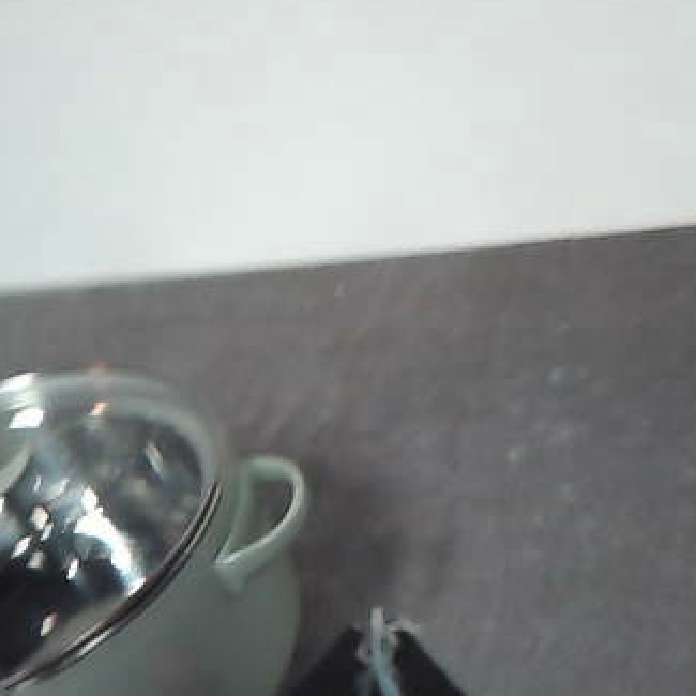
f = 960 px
- Do you know how far the fingertips are from the pot handle at column 243, row 555? I need it in m. Round it. Digits only.
= 0.30
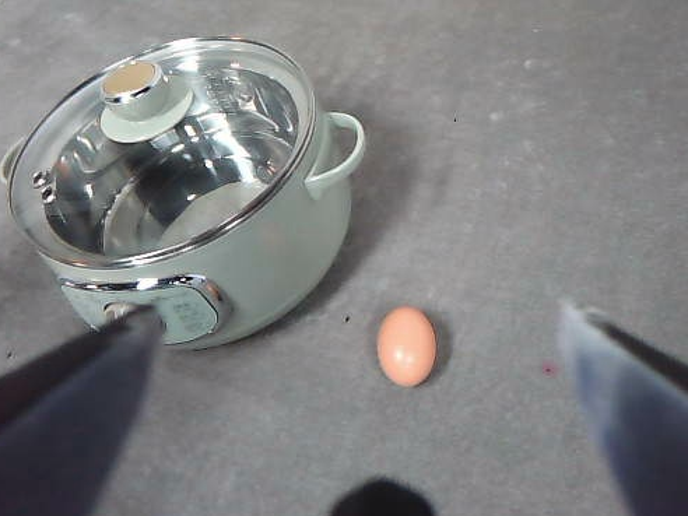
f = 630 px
- Do you know how far the fingertips are from the pot handle at column 318, row 182? I need it in m. Round it. Digits only.
= 0.32
